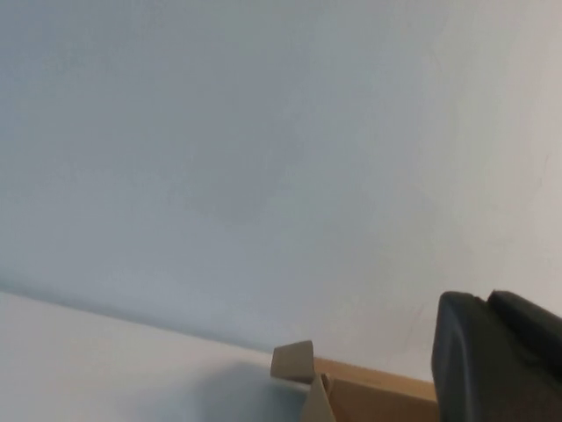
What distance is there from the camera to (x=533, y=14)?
0.720 meters

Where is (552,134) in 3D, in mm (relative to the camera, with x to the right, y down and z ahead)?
(396, -127, 776)

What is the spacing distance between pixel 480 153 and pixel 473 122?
4.7 cm

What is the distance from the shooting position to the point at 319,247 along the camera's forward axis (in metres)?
0.824

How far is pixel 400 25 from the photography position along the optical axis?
2.366 ft

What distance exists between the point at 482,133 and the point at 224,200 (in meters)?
0.386

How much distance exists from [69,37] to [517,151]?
2.121ft

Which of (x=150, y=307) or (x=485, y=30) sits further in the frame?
(x=150, y=307)

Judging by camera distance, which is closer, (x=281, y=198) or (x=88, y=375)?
(x=88, y=375)

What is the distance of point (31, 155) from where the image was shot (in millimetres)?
761

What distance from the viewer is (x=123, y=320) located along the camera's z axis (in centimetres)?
82.8

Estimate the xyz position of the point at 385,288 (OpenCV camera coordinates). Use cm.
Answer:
(17.3, 10.6, 85.2)

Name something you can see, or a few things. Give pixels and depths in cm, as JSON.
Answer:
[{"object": "box", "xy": [369, 392], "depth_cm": 61.2}]

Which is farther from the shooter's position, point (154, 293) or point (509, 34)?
point (154, 293)

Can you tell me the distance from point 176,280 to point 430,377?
454mm

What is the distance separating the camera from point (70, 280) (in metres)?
0.830

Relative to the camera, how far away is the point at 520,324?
9.4cm

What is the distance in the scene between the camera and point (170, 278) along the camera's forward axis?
0.836 meters
